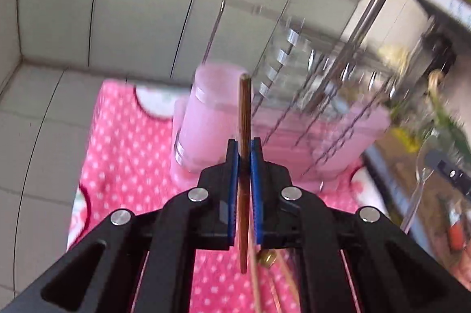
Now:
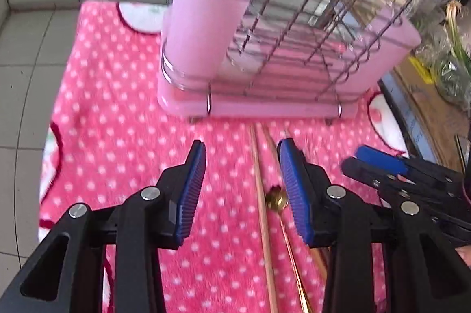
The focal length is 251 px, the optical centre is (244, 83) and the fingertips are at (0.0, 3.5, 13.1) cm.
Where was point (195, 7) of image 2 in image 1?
[203, 114]
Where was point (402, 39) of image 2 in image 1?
[372, 127]
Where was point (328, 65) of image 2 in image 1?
[312, 149]
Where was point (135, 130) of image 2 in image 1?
[151, 198]
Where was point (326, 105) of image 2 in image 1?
[309, 182]
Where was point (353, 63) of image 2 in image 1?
[331, 148]
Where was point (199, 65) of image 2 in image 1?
[204, 154]
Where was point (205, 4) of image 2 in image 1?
[211, 114]
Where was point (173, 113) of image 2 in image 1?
[182, 187]
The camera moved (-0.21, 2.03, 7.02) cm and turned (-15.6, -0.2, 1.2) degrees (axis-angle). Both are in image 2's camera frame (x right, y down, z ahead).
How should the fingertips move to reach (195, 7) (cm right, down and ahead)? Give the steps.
Same point in image 1: (203, 114)
Lens distortion: too large to triangulate
Depth: about 17.1 cm
Right of the camera: about -3.5 cm
Down from the camera: about -5.5 cm
Offset = (right, down, depth) - fingertips = (-3.5, -5.5, 17.1) - (0.0, 3.5, 13.1) = (-3.5, -9.0, 4.0) cm
Between the fingers? no
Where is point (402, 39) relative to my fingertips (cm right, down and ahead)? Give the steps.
Same point in image 1: (372, 127)
Lens distortion: too large to triangulate
Depth: about 23.1 cm
Right of the camera: about 17.1 cm
Down from the camera: about -4.8 cm
Offset = (right, down, depth) - fingertips = (17.1, -4.8, 23.1) - (0.0, 3.5, 13.1) = (17.1, -8.3, 10.0) cm
Between the fingers? no
